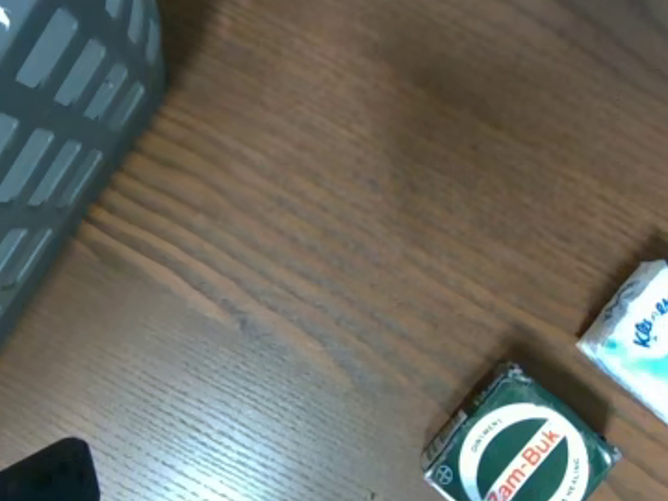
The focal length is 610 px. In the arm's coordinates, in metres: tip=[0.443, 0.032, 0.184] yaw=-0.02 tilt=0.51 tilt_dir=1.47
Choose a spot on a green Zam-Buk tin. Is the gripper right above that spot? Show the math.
Green Zam-Buk tin: pixel (516, 459)
Going straight down, the gripper lands at: (362, 354)
Offset right in the picture ≈ 0.067 m
Offset up in the picture ≈ -0.043 m
Picture right, in the arm's axes = (cos(yaw), sin(yaw)) = (cos(-0.02), sin(-0.02)) = (1.000, -0.020)
Picture up, in the arm's axes = (-sin(yaw), cos(yaw)) = (0.020, 1.000)
Move = offset right * picture right + offset up * picture up = 0.067 * (1.000, -0.020) + (-0.043) * (0.020, 1.000) = (0.066, -0.044) m
Goal = tip + move = (0.443, 0.032) + (0.066, -0.044) = (0.509, -0.012) m
Length of the move = sqrt(0.066^2 + (-0.044)^2) = 0.079 m
Lined up (within 0.02 m)? 0.079 >= 0.02, so no
